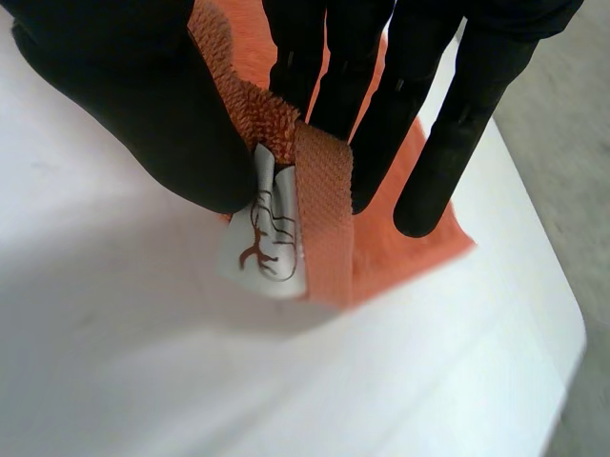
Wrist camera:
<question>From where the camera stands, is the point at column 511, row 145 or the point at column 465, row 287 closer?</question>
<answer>the point at column 465, row 287</answer>
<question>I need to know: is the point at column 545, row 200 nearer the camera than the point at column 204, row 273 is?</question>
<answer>no</answer>
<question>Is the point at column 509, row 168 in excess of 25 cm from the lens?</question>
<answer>yes</answer>
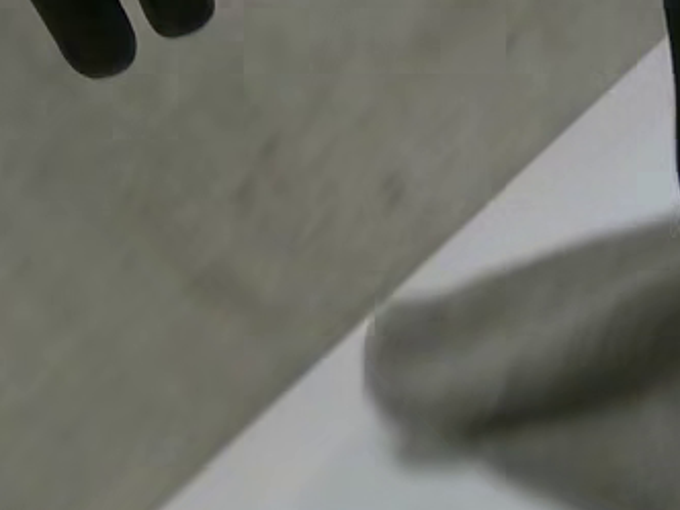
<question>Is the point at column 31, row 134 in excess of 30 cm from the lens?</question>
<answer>yes</answer>
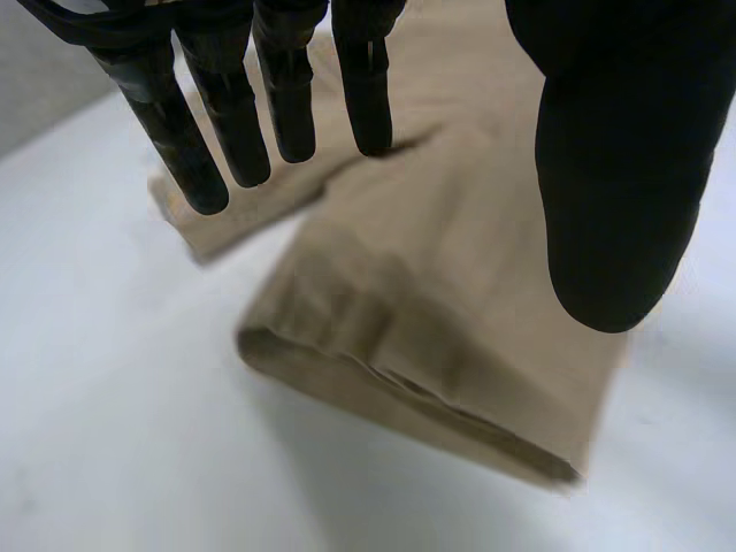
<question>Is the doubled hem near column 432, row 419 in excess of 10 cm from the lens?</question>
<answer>yes</answer>
